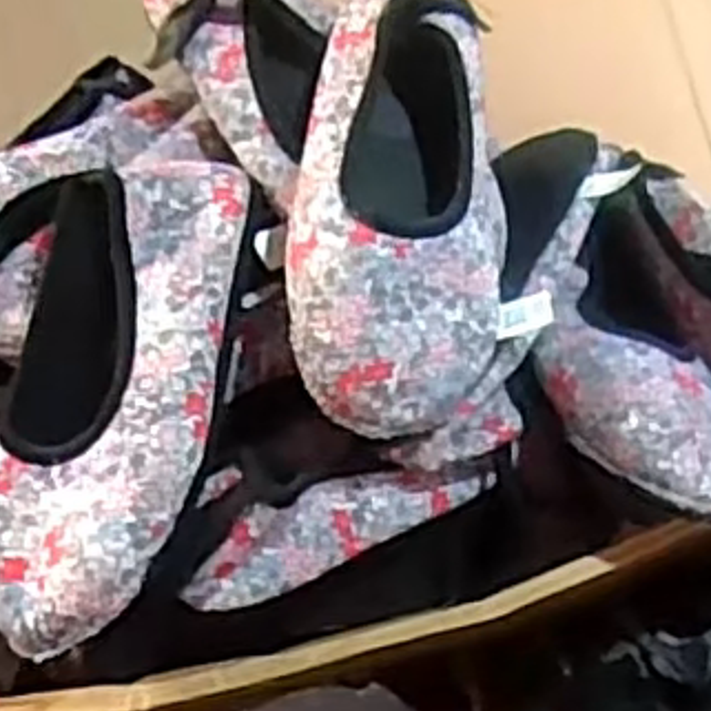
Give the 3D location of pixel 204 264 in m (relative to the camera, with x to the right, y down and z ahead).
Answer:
(-0.072, -0.043, 0.632)

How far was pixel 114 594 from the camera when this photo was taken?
1.825 ft

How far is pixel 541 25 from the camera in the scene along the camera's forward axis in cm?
123.5

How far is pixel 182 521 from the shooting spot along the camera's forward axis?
591 millimetres

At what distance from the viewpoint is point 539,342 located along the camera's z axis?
0.666m

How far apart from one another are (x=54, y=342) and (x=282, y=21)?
8.24 inches

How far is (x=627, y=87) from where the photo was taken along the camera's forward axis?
1.193 metres

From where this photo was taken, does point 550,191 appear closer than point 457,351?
No

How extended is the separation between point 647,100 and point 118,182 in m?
0.672

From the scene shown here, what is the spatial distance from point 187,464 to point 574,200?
0.878 feet

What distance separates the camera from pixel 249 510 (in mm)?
577

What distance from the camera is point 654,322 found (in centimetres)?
72.2

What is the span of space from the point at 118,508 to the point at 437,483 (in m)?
0.164

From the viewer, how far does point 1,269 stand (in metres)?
0.683

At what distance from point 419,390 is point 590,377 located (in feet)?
0.313

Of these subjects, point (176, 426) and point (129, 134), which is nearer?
point (176, 426)

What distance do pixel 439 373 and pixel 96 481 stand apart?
163 millimetres

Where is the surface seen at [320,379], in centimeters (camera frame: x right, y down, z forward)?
(-1.6, 1.1, 59.0)

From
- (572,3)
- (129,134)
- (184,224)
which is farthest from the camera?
(572,3)

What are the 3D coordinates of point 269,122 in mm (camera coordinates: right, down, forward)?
(-44, -118, 676)

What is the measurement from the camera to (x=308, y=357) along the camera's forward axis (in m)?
0.593

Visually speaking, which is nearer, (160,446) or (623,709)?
(160,446)

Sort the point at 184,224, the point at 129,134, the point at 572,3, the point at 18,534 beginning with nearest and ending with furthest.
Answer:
1. the point at 18,534
2. the point at 184,224
3. the point at 129,134
4. the point at 572,3
